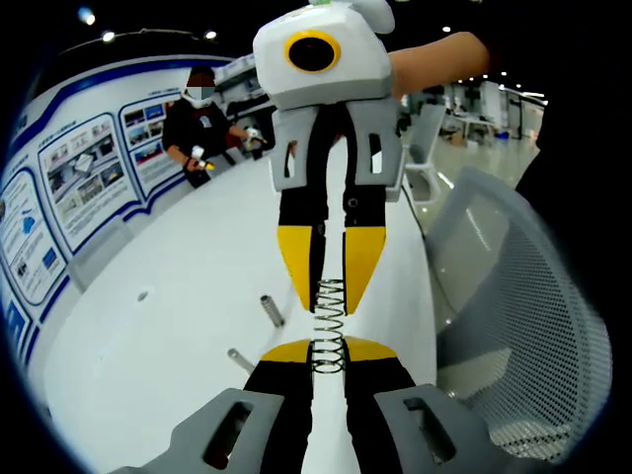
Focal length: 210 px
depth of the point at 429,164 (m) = 0.901
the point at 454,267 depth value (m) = 0.283
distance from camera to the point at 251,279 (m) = 0.363
